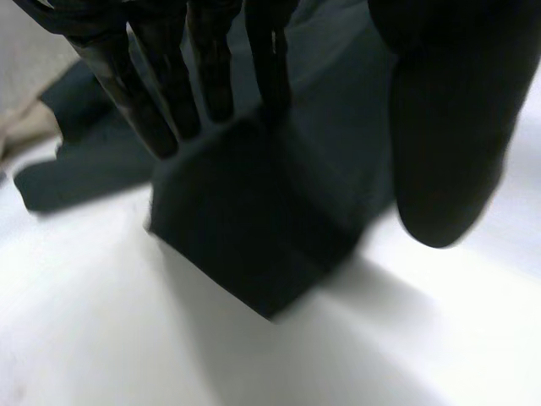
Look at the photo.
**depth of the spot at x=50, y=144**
375 millimeters.

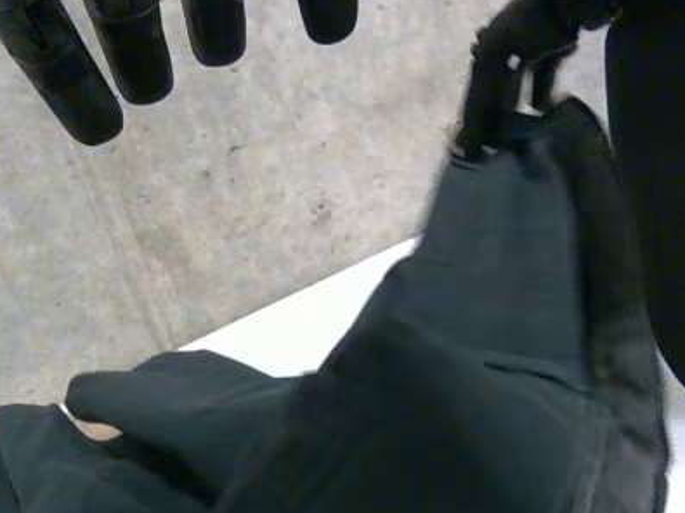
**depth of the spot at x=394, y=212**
818 millimeters.

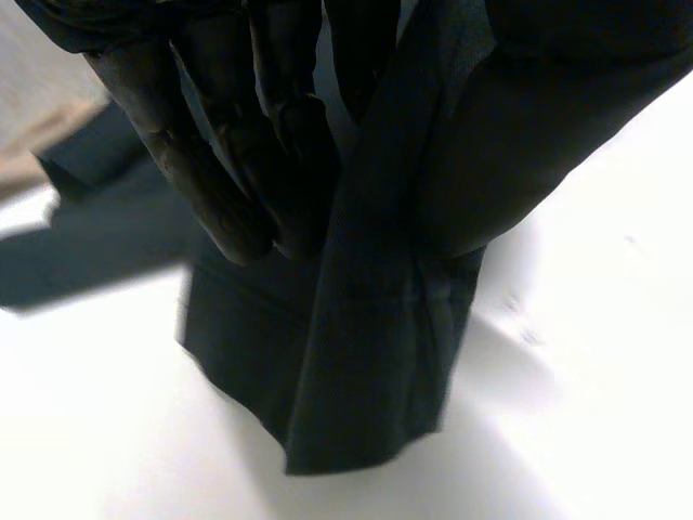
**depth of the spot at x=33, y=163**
363 millimeters.

